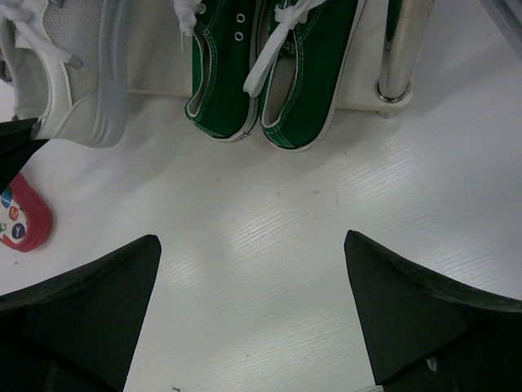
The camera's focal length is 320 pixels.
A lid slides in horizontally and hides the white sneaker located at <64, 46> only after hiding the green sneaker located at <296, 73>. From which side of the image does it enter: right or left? right
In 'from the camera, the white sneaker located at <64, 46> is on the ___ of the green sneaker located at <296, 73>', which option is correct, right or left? left
